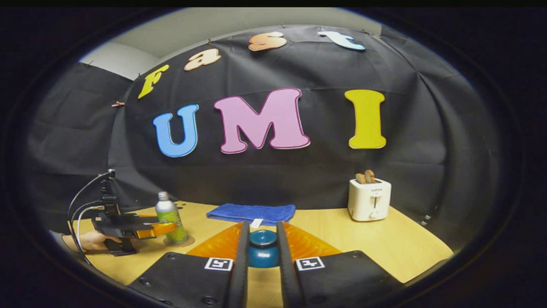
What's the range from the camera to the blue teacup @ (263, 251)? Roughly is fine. 10 cm.
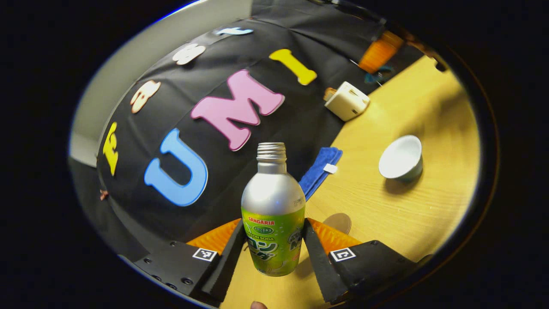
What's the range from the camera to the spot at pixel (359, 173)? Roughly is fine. 30 cm.
